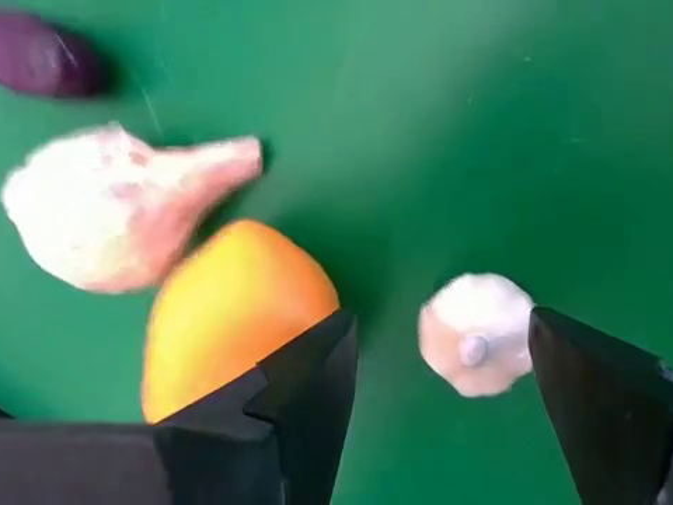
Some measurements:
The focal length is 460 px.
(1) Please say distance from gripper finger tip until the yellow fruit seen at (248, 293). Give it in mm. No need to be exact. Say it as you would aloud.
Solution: forty-nine millimetres
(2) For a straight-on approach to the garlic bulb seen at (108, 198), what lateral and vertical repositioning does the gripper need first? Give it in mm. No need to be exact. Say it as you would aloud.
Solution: left: eighty-seven millimetres / up: thirty millimetres
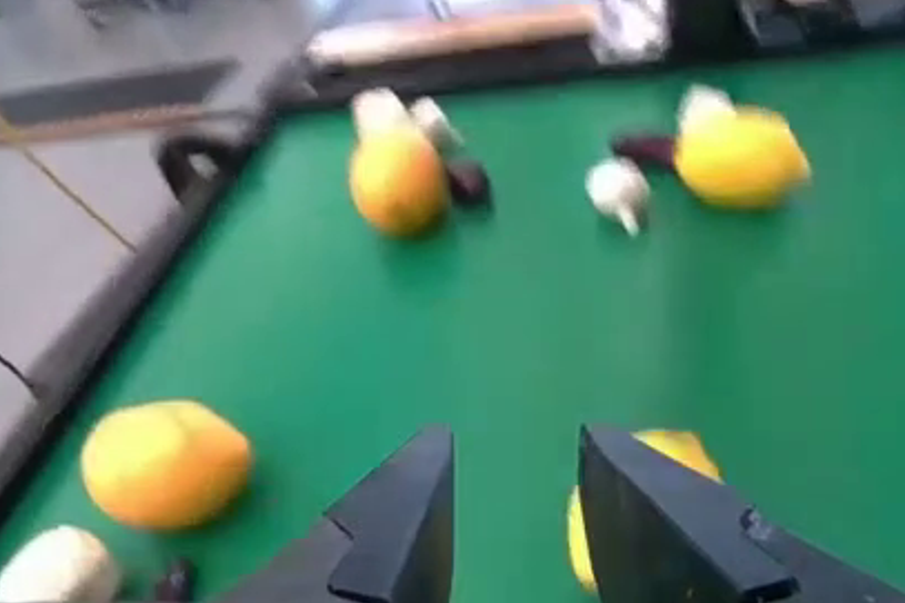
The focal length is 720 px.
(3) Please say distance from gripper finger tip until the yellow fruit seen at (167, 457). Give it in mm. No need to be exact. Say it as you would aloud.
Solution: two hundred forty-seven millimetres
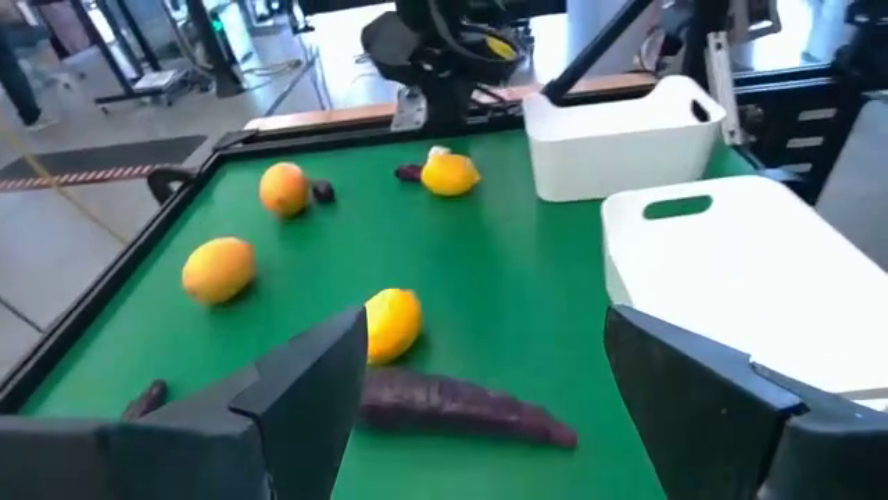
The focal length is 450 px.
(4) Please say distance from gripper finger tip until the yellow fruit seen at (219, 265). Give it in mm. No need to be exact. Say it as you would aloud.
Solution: three hundred ninety-seven millimetres
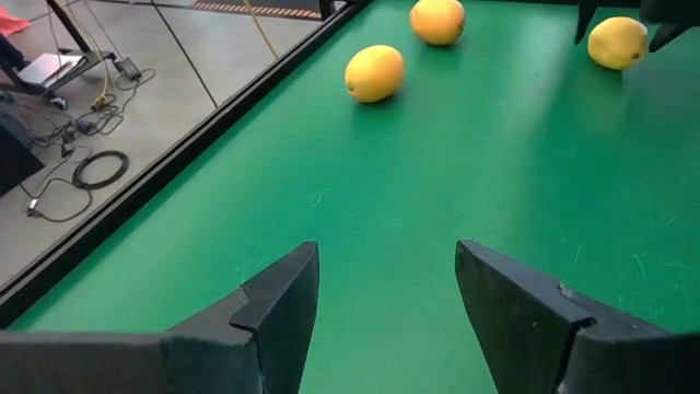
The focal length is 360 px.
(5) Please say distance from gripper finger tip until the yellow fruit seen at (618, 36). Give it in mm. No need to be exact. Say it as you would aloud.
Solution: four hundred thirty millimetres
